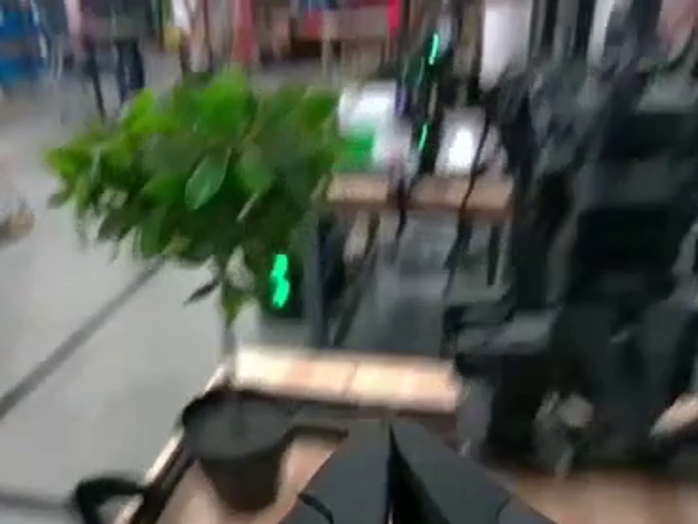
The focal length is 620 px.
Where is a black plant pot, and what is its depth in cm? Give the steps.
Position in the image: (234, 426)
Endpoints: (220, 499), (243, 393)
Size in pixels = sqrt((243 - 220)^2 + (499 - 393)^2) = 108 px
Actual size ≈ 11.6 cm
Distance = focal length * actual size / size in pixels = 620 * 11.6 / 108 = 66.6 cm
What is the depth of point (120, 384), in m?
2.513
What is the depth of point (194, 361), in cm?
265.0
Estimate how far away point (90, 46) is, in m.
4.878
